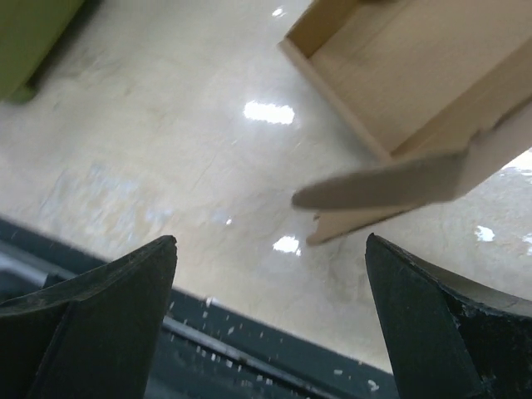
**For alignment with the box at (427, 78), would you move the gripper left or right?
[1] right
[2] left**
[1] right

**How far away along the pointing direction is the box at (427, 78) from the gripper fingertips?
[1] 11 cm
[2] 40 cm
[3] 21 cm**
[1] 11 cm

